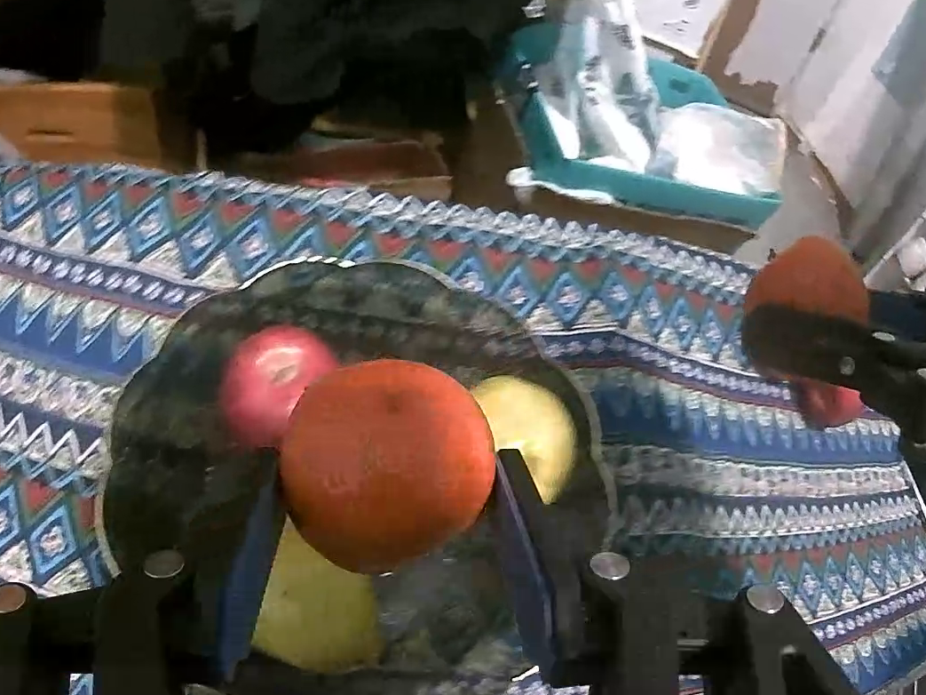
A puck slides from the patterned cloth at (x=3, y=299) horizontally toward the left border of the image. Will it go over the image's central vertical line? No.
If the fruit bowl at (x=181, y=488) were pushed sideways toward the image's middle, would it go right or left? Right.
